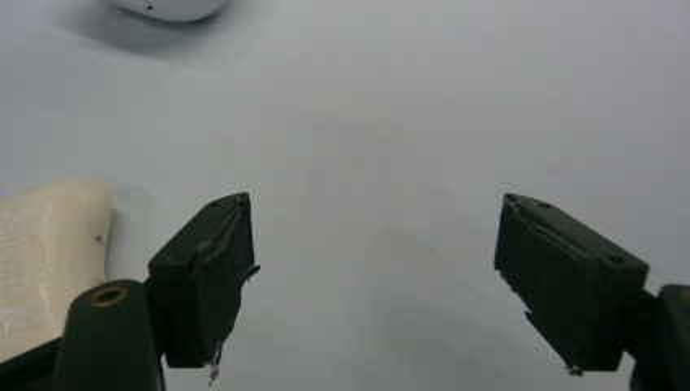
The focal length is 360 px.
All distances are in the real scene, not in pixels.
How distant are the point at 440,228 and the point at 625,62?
0.573 feet

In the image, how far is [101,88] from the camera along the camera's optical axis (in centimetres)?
22.6

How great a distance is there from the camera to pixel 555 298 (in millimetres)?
74

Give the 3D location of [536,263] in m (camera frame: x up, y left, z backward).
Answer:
(-0.016, -0.044, -0.080)

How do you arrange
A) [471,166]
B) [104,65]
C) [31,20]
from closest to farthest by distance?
1. [471,166]
2. [104,65]
3. [31,20]

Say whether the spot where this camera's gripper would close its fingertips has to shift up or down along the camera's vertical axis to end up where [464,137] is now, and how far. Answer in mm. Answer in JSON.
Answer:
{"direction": "up", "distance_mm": 38}

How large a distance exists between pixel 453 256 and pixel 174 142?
161 mm

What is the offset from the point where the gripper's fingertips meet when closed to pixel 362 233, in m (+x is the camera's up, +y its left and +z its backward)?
(-0.012, 0.001, -0.055)

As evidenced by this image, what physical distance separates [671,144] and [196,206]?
0.252 metres

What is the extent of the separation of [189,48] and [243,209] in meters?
0.204

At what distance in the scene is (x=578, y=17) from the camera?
24.7 cm

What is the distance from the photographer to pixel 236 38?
0.249m

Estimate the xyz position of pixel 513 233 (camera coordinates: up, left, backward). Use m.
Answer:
(-0.010, -0.043, -0.089)

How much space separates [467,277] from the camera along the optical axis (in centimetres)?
15.5

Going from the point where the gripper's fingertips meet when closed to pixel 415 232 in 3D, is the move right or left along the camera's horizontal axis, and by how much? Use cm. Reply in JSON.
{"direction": "right", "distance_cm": 2.5}

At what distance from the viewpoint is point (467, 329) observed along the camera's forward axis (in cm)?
14.4

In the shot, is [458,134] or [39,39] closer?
[458,134]

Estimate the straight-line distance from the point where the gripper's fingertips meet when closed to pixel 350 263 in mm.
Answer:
54

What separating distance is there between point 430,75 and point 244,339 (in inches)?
7.13

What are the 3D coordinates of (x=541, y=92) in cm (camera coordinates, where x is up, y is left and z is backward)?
(6.2, -11.8, -21.1)

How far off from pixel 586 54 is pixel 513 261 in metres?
0.209

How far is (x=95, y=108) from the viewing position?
0.711 ft

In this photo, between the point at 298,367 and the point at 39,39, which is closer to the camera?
the point at 298,367

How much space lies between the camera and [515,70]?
0.221 metres

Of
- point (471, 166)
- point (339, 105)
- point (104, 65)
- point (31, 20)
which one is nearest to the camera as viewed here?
point (471, 166)

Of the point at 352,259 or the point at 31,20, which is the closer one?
the point at 352,259

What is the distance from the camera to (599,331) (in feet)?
0.217
